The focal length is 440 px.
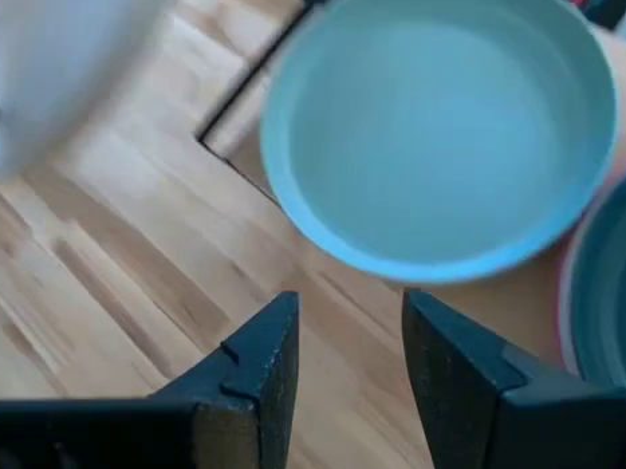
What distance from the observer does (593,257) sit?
0.647 feet

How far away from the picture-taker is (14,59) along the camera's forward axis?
25.8 centimetres

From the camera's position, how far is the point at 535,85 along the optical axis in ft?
0.778

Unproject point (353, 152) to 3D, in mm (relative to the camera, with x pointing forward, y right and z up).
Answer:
(260, 24, 49)

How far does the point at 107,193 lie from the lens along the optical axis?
0.503 meters

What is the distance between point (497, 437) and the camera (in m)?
0.062

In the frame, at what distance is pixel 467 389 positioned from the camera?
70 mm

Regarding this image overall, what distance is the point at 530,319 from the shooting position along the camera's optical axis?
9.04 inches

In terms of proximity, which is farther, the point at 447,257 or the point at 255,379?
the point at 447,257

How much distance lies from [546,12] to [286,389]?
243 millimetres

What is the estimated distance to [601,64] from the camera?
0.692 feet

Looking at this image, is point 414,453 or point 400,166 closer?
point 400,166

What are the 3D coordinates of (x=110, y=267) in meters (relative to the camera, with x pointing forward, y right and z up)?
(0.479, -0.225, -0.036)

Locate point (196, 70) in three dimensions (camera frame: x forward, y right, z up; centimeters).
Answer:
(50.9, -13.7, 19.3)

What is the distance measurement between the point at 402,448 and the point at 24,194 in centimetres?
51.9

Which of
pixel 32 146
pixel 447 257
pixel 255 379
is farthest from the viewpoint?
pixel 32 146

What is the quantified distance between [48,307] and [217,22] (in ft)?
1.266

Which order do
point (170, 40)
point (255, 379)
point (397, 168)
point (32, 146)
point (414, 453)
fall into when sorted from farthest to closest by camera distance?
point (170, 40) > point (414, 453) > point (32, 146) > point (397, 168) > point (255, 379)

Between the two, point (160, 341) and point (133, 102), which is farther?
point (133, 102)

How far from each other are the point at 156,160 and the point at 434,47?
1.141ft

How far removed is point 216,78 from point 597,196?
0.418 meters

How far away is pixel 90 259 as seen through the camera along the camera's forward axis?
0.488 m

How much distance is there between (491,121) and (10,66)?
0.939ft
